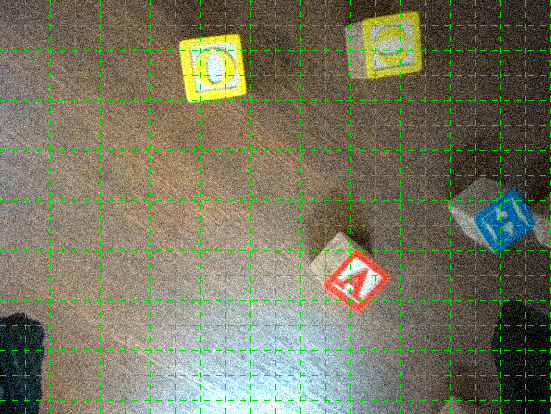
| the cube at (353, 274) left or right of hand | right |
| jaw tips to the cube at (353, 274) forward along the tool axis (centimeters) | 13 |
